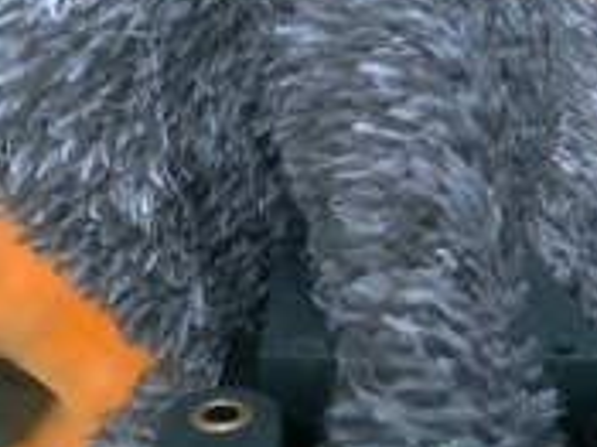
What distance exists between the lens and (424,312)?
0.238ft

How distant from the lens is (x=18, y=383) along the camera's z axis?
0.442 ft

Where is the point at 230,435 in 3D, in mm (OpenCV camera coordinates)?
(-6, 20, 69)

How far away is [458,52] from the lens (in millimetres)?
81

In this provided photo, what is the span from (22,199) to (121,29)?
0.074 ft

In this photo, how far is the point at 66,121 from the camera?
0.281ft

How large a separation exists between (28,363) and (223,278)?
0.193ft

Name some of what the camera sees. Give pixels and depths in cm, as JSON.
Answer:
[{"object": "grey cloth", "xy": [298, 97], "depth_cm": 8.3}]

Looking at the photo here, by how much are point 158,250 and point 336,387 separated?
28 millimetres

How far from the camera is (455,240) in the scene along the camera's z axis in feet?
0.247

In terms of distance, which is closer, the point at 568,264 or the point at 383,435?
the point at 383,435

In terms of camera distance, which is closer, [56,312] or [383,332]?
[383,332]

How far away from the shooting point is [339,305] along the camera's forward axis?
0.077 metres

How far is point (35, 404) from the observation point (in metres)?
0.136

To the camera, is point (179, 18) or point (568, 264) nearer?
point (179, 18)

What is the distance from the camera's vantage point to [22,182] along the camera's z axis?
0.086 meters

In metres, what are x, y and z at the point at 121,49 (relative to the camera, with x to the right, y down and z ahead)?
(-0.020, -0.019, 0.085)

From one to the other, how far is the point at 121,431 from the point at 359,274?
4.4 cm
